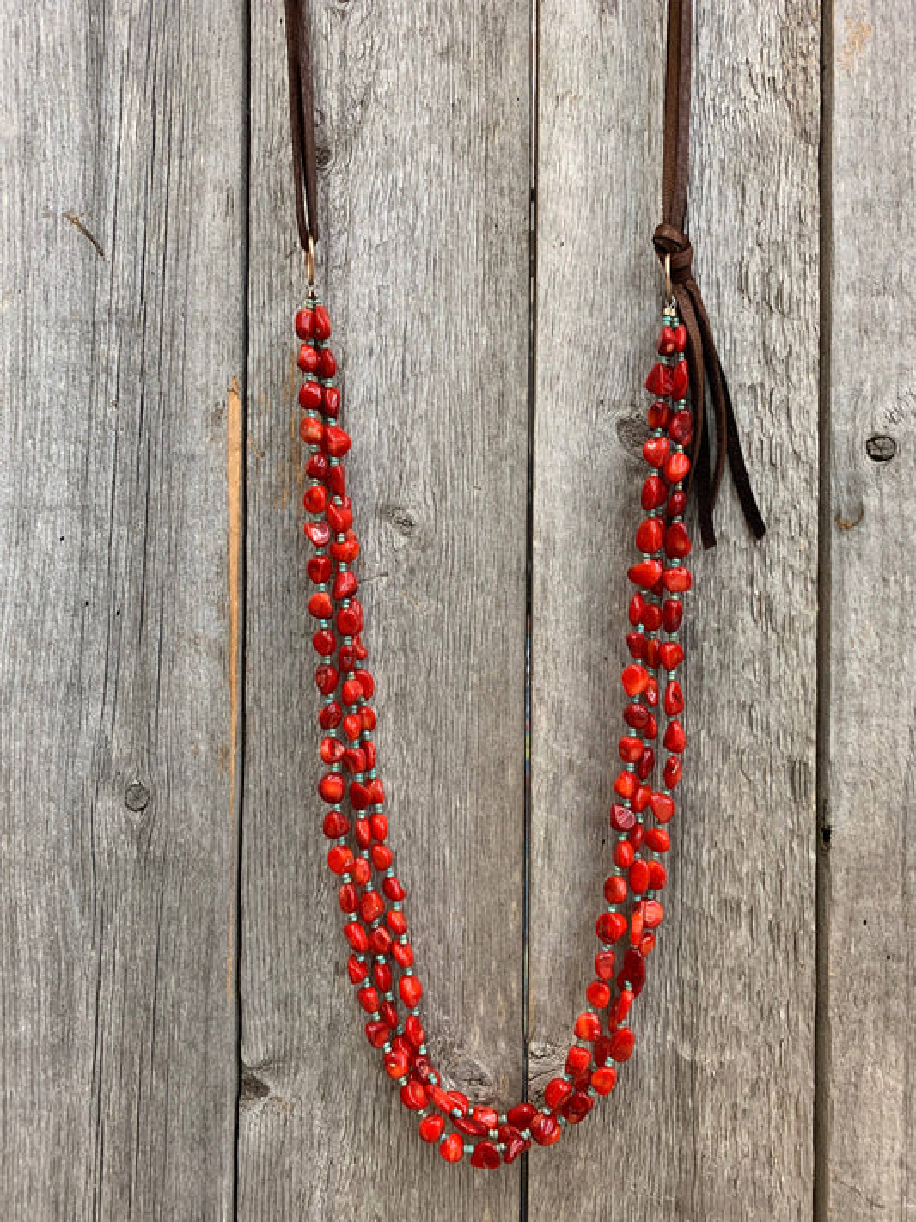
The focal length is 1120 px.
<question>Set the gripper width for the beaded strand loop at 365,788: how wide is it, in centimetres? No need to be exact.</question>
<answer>Probably around 15 centimetres.</answer>
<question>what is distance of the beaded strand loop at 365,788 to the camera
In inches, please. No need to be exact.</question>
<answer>I'd say 18 inches.</answer>
